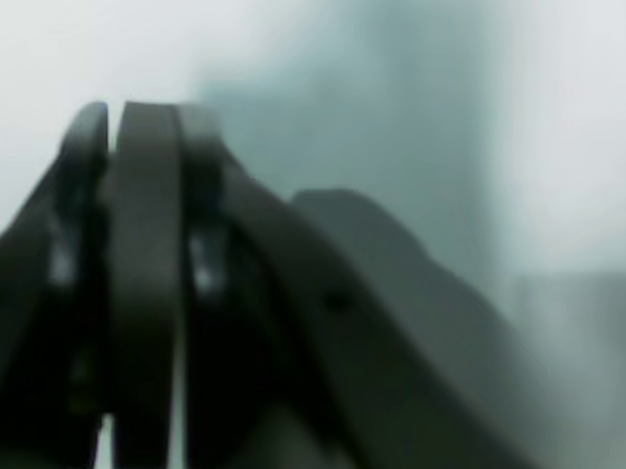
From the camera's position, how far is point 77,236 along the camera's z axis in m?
0.090

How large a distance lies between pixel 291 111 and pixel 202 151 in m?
0.086

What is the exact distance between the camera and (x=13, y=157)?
0.633 ft

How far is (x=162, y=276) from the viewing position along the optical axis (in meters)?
0.087

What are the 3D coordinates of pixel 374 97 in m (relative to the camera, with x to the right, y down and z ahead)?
(0.012, -0.029, 0.182)

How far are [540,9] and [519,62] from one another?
0.035 ft

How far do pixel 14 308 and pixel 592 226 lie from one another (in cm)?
13.4

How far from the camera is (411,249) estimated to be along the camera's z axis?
0.613 ft

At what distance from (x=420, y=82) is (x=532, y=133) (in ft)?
0.080

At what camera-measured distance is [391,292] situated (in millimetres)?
189

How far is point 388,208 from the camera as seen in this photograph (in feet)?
0.610

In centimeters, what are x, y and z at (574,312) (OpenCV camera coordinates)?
(5.2, 1.6, 18.6)

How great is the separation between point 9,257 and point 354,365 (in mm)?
37

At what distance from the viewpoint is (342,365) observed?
0.252ft

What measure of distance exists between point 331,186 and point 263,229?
0.094 m

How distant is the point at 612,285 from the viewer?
0.184m

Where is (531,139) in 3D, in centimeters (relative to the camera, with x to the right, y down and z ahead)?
(4.2, -1.9, 18.1)

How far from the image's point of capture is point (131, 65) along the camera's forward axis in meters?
0.186
